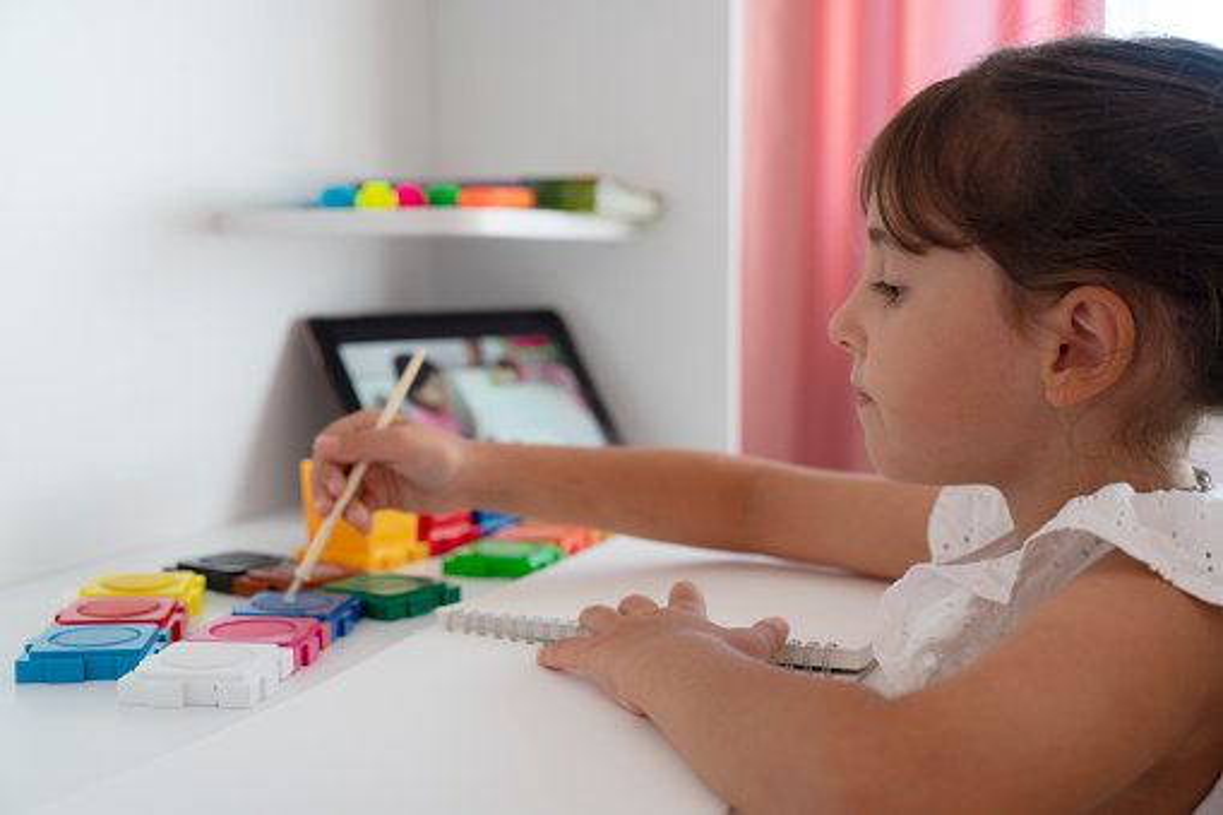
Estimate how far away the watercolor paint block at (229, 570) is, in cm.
86.3
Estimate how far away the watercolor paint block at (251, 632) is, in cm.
69.1
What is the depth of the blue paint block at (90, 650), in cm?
64.2
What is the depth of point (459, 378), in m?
1.20
